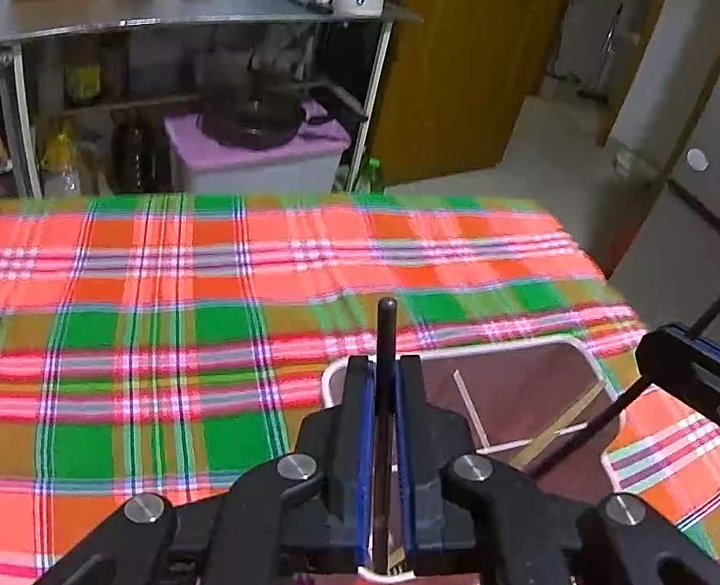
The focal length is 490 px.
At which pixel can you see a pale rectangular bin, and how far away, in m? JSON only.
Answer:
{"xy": [589, 369], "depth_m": 0.248}

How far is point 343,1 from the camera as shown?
1164mm

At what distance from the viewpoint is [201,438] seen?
1.026 ft

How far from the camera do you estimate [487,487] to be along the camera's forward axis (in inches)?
2.95

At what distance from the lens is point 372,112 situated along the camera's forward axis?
1563 millimetres

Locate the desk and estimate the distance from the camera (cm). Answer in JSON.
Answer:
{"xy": [72, 402], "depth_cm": 30.4}

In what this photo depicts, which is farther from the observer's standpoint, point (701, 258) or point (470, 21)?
point (470, 21)

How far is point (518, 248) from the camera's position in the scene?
555mm

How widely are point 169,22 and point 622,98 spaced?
276.0cm

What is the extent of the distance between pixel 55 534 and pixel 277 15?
1175 mm

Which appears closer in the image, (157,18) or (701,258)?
(157,18)

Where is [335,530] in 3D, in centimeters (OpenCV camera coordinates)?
(-0.4, 3.9, 7.3)

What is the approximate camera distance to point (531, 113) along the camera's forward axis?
2.878 m

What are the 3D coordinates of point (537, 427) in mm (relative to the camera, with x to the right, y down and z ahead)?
(105, 83, 276)

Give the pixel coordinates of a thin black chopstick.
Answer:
(385, 346)

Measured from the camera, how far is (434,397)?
0.255 metres

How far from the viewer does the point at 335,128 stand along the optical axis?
4.880 feet

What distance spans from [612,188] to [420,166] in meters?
1.212

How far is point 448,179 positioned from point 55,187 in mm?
1519

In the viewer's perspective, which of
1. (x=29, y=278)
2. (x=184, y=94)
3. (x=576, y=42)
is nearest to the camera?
(x=29, y=278)
